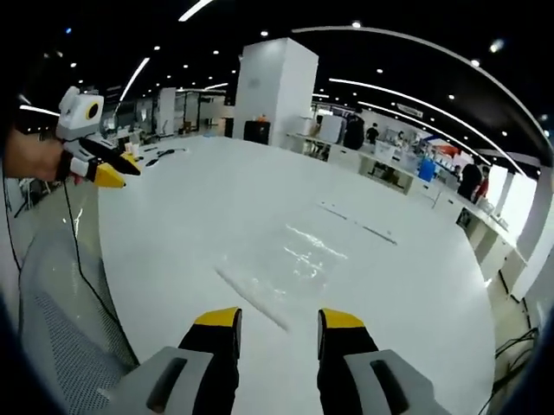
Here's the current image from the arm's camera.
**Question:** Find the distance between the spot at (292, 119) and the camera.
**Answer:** Roughly 8.8 ft

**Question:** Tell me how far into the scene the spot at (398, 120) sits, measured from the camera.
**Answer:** Roughly 14.6 ft

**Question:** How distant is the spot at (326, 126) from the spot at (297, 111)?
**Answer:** Roughly 2.6 ft

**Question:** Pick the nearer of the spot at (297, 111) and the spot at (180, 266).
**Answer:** The spot at (180, 266)

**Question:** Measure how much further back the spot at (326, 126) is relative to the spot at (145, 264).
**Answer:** Roughly 6.5 ft

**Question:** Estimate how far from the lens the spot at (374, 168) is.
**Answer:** Roughly 13.9 ft

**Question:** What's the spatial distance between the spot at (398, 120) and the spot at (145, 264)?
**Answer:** Roughly 22.9 ft

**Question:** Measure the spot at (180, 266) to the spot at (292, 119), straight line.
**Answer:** Roughly 10.0 ft

